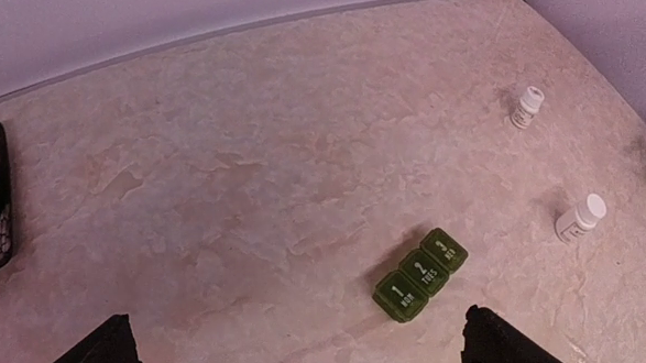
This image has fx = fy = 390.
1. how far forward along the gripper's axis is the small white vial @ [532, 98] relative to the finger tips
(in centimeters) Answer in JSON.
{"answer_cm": 33.3}
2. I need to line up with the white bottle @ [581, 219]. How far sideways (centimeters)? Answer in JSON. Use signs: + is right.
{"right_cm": 29.3}
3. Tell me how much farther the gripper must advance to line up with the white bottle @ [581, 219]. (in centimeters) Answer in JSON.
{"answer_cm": 18.9}
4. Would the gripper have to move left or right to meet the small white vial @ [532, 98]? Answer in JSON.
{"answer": "right"}
